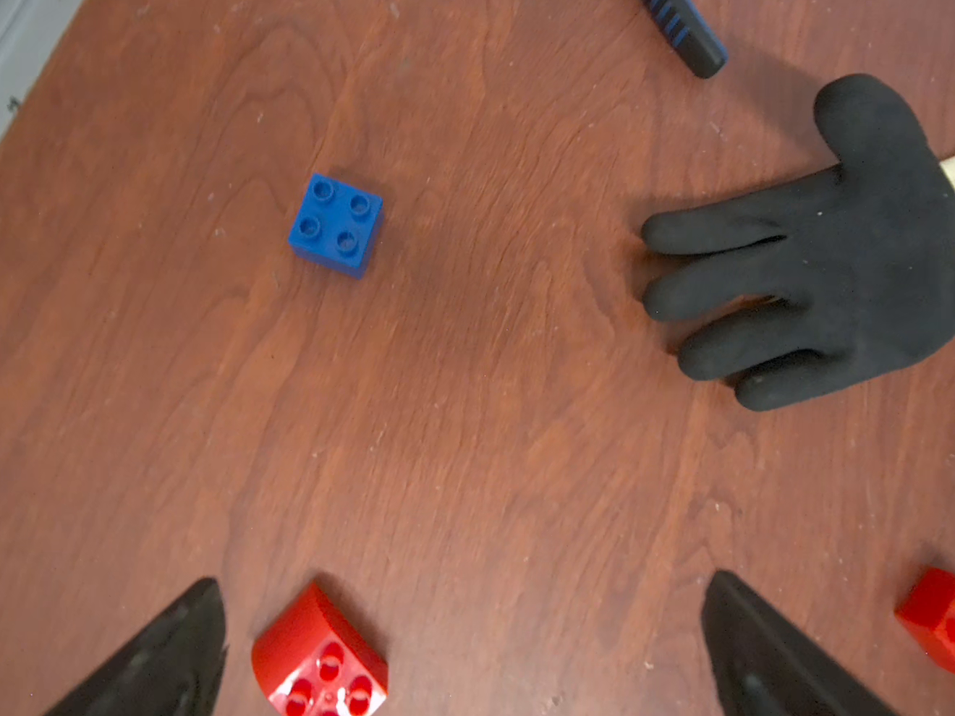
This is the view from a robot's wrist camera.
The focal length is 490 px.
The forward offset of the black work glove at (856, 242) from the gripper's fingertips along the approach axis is 0.177 m.
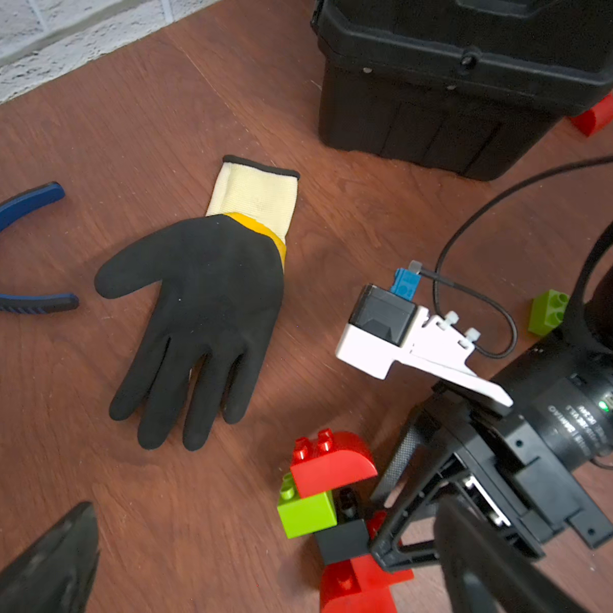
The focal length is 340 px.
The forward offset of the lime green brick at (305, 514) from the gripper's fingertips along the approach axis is 0.067 m.
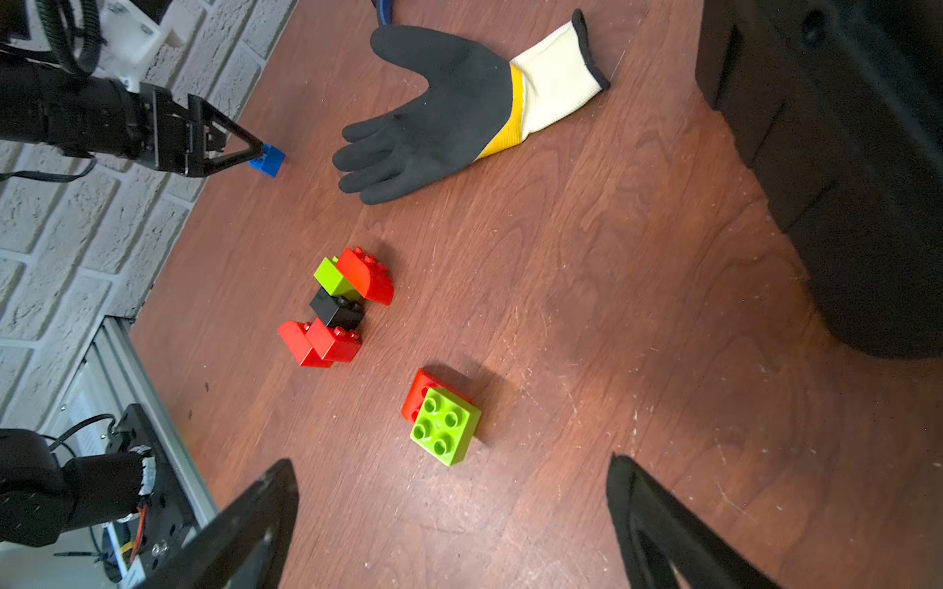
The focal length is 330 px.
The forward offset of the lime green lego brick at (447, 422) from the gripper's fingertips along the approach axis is 0.081 m.
